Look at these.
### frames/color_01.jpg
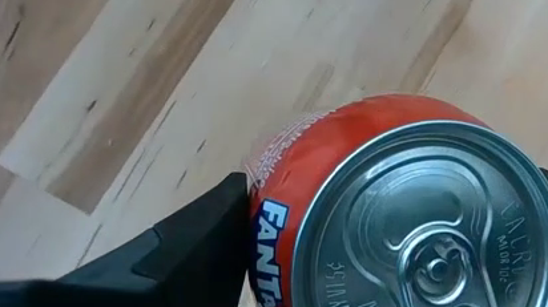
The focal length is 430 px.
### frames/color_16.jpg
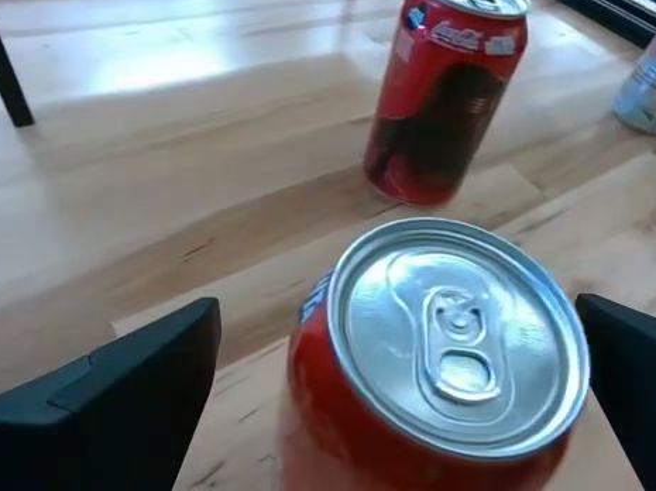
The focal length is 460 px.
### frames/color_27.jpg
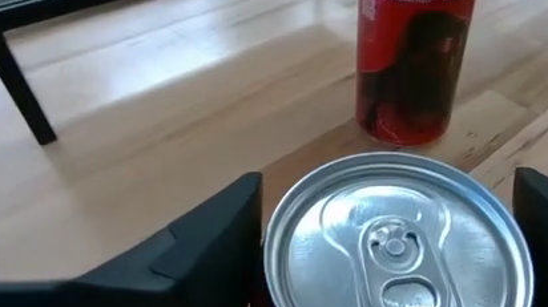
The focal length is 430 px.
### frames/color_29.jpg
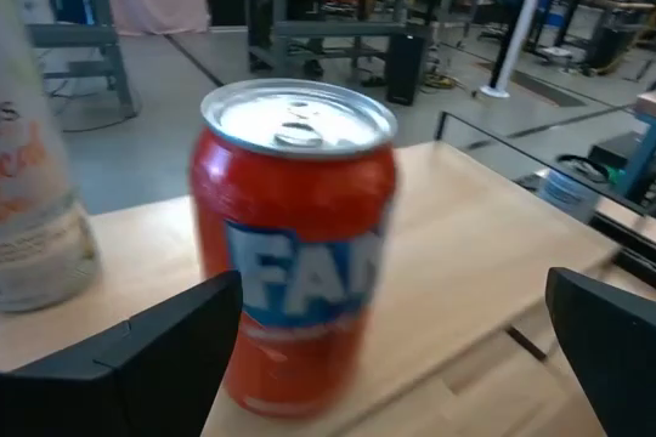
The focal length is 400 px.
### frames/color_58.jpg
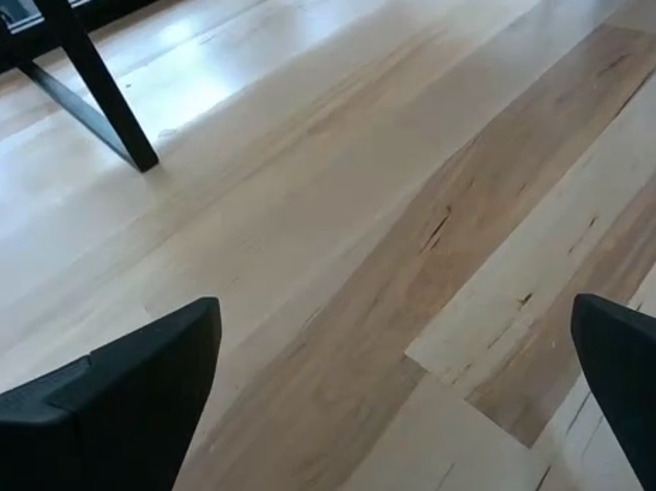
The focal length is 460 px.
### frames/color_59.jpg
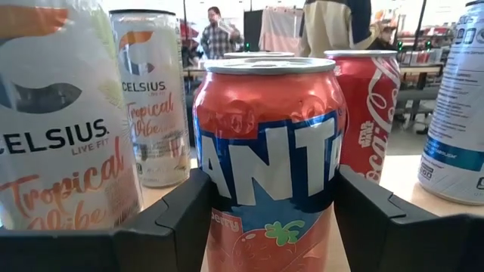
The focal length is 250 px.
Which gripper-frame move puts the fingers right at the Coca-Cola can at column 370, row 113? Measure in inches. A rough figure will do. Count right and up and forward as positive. [3, 0, 3]
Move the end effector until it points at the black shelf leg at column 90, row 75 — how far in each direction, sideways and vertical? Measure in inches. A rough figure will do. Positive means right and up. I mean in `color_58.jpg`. [-5, 2]
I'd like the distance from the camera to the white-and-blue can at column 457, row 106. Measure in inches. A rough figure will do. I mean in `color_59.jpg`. 7
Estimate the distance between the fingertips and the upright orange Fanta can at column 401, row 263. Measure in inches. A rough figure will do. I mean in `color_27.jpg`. 1
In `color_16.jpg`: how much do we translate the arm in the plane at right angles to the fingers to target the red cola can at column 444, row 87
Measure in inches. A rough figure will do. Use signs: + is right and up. [1, 2]
